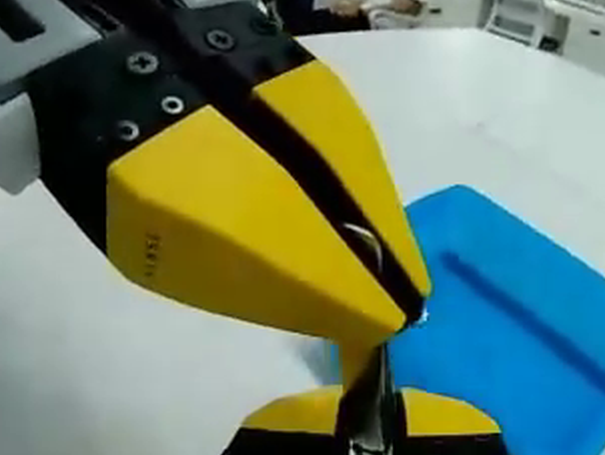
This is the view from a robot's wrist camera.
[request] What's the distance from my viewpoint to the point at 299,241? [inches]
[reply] 2.5in
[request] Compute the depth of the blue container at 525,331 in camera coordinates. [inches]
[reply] 9.3in
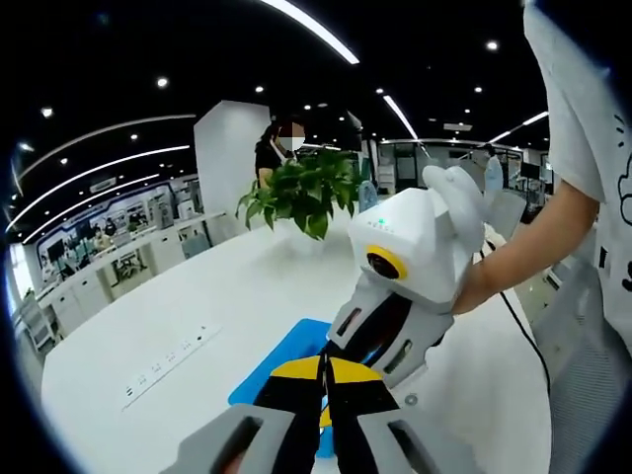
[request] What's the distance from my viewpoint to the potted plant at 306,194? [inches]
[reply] 22.2in
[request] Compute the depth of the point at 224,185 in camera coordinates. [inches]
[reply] 104.6in
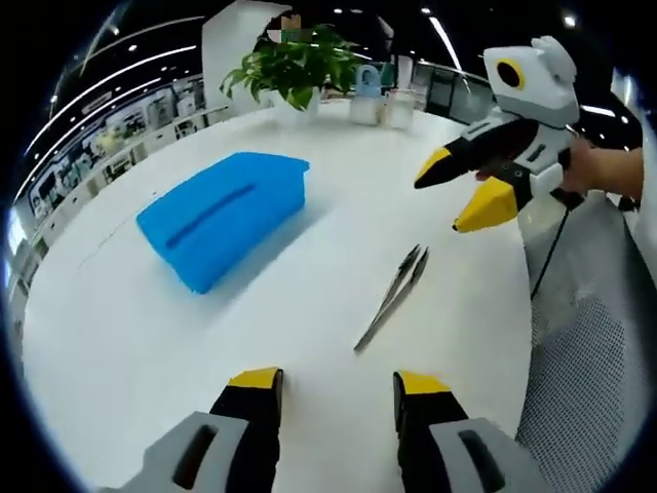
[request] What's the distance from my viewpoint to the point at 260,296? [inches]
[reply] 6.5in
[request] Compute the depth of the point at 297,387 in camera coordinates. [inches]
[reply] 4.7in
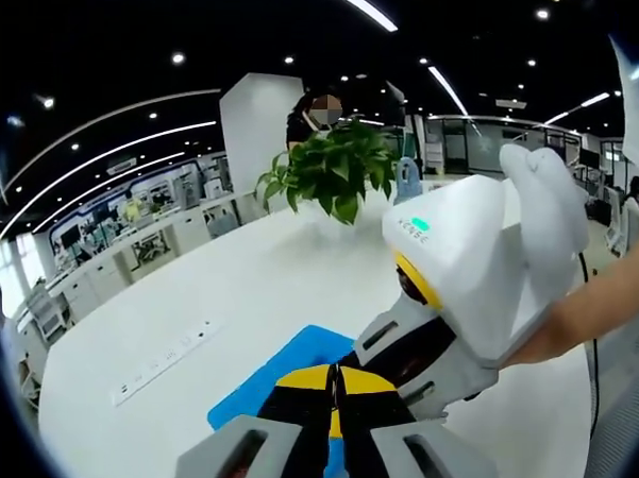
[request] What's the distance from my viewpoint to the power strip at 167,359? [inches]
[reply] 11.1in
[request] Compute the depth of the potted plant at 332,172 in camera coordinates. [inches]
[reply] 20.4in
